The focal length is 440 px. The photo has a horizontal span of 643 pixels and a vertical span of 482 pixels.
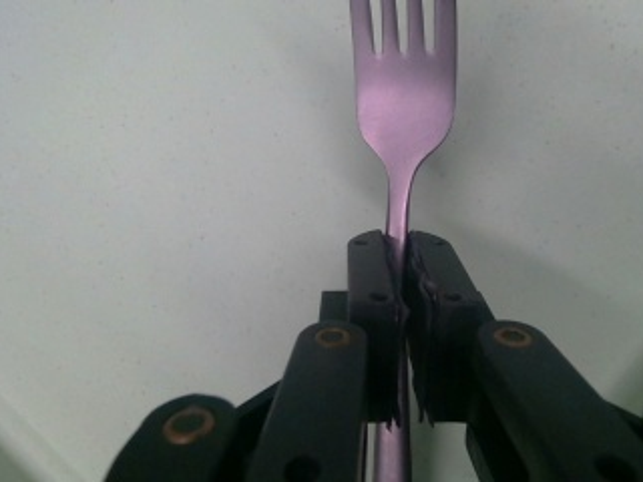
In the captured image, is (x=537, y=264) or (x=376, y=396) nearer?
(x=376, y=396)

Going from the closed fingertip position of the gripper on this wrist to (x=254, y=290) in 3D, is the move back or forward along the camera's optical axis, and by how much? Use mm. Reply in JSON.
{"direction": "forward", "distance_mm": 28}

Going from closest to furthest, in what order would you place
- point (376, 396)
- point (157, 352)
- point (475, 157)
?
1. point (376, 396)
2. point (475, 157)
3. point (157, 352)

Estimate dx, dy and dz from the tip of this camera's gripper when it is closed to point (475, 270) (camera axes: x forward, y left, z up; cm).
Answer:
(0.9, -2.5, -0.2)

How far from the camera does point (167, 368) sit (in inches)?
5.76

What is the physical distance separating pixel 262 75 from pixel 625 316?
126mm

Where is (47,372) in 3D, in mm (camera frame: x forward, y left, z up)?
(159, 95, -46)

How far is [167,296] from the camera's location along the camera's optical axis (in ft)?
0.482

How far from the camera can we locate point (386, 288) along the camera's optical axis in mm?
79

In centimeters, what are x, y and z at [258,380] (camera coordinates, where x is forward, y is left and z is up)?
(13.8, 1.9, -4.3)

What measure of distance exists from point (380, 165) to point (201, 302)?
7.1 centimetres

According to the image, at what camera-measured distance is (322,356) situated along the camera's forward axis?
2.61 inches

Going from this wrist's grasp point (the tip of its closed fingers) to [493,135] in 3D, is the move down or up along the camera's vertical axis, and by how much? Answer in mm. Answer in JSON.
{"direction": "up", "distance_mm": 36}

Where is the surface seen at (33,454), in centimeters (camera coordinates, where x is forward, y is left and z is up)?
(15.8, 9.8, -7.4)

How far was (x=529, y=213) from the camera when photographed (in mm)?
116

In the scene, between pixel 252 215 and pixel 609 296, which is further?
pixel 252 215

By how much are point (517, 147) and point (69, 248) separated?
15.0cm

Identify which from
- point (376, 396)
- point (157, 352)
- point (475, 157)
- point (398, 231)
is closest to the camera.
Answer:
point (376, 396)

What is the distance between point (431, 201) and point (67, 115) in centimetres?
12.9

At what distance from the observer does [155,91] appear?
0.491 feet

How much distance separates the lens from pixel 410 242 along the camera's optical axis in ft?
0.318

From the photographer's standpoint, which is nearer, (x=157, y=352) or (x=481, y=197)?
(x=481, y=197)

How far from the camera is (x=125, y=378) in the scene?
15.1cm

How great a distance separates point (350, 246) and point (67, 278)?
0.113 metres

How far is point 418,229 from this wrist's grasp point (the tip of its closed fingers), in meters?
0.018

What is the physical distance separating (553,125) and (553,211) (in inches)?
0.94

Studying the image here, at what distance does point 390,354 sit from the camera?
0.075 metres
